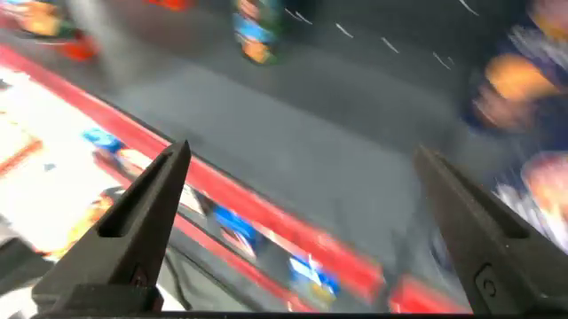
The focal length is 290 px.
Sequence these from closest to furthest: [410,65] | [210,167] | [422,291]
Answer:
[422,291] → [210,167] → [410,65]

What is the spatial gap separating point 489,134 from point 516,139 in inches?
1.44

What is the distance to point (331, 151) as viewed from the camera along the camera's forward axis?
37.5 centimetres

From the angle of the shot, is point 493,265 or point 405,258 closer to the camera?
point 493,265

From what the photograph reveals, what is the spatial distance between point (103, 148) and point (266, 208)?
0.67 m

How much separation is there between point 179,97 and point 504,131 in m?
0.44

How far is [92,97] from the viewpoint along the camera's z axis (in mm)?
418

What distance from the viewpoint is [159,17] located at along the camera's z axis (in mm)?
546

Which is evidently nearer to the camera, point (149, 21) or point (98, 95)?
point (98, 95)

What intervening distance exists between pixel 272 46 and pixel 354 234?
309mm

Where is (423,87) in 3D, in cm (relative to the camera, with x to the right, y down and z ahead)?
(21.9, -11.4, 45.4)

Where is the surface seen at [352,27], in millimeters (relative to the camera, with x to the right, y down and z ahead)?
(108, -207, 454)

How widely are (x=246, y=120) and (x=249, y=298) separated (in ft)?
3.42

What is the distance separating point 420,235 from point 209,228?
20.92 inches

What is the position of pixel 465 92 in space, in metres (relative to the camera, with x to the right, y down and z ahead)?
(0.267, -0.100, 0.427)

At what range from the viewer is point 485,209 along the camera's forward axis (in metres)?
0.09

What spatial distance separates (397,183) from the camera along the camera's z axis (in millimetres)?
349

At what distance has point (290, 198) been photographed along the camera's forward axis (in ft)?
1.10

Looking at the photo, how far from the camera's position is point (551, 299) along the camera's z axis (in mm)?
63

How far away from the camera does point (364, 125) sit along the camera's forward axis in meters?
0.40

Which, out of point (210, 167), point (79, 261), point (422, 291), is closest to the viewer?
point (79, 261)

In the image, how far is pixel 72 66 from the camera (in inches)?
18.10

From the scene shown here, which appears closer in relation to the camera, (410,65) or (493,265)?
(493,265)
